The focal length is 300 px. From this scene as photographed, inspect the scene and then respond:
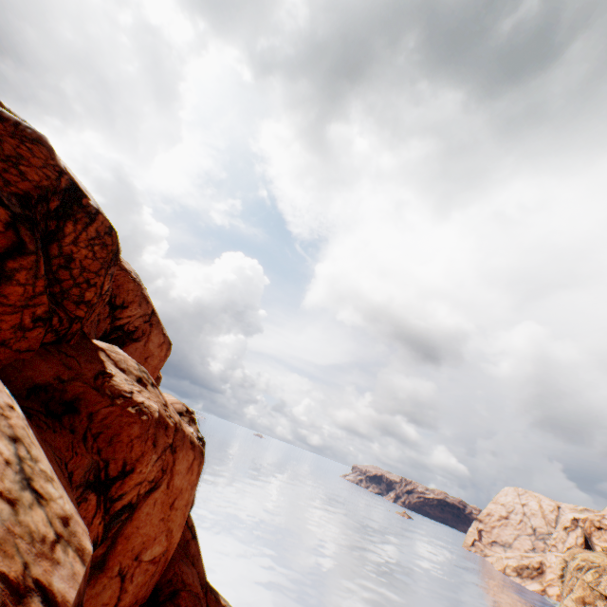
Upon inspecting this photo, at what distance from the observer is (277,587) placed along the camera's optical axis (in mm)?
37031

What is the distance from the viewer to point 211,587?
2828 centimetres

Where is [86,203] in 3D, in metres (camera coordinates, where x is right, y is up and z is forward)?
(-9.08, 4.19, 12.71)

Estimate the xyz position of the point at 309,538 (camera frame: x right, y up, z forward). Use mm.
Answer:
(1218, -46382, 59969)

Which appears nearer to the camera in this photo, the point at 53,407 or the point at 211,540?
the point at 53,407

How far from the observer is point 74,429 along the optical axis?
11680 millimetres

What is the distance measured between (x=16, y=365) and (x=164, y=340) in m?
24.3

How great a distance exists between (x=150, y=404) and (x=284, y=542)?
52.4m

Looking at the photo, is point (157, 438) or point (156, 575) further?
point (156, 575)

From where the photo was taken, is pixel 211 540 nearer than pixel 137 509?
No

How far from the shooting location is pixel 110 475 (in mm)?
12484

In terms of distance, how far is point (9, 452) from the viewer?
14.0ft

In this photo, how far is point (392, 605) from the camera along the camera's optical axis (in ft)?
143

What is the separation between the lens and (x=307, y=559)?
49250mm

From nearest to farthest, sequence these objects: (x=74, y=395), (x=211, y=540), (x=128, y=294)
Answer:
1. (x=74, y=395)
2. (x=128, y=294)
3. (x=211, y=540)

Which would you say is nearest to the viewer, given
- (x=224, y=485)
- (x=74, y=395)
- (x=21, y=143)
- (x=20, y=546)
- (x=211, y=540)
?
(x=20, y=546)

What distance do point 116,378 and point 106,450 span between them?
3.13m

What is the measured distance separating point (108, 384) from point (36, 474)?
10280 mm

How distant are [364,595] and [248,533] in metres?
19.7

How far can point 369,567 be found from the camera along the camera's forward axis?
5578 cm

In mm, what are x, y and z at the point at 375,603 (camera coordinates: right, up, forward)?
(9983, -41850, 42312)

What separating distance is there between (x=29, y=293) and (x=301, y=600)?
44.9 metres

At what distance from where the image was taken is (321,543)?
5928 centimetres
